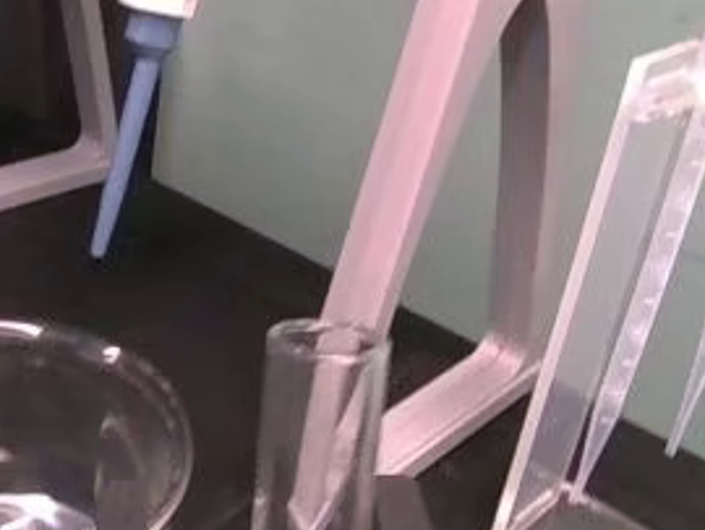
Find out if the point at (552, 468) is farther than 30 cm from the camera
yes
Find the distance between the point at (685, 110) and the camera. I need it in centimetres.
The depth is 31.9 cm.
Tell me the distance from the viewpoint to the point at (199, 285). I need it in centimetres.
Approximately 54.0 cm.
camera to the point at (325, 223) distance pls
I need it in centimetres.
Around 96.9 cm.
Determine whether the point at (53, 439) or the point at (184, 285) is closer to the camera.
The point at (53, 439) is nearer.
